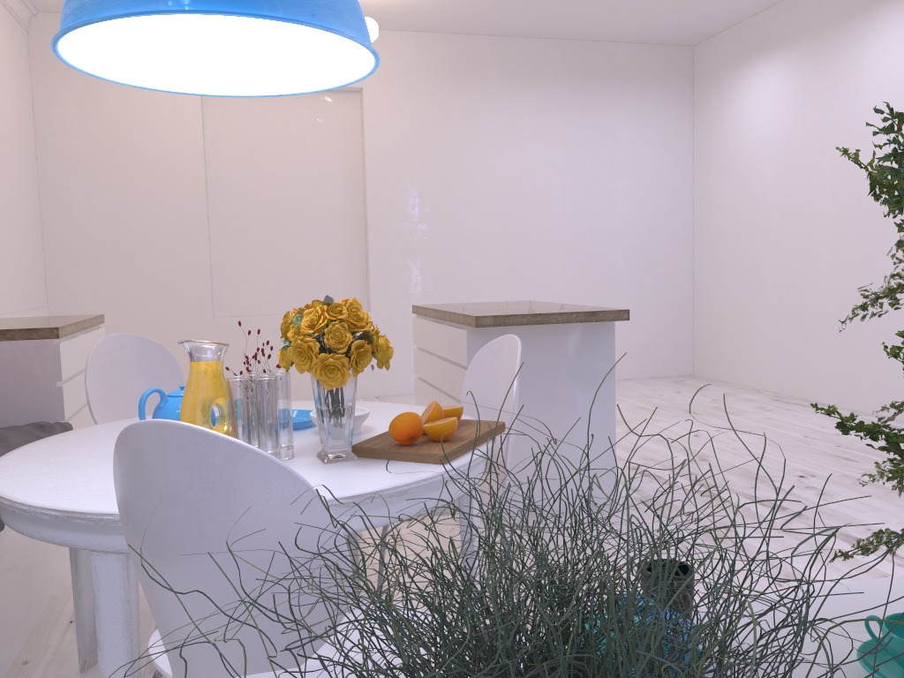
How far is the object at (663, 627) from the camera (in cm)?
78.8
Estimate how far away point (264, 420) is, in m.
1.60
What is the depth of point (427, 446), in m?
1.78
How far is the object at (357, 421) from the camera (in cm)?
193.7
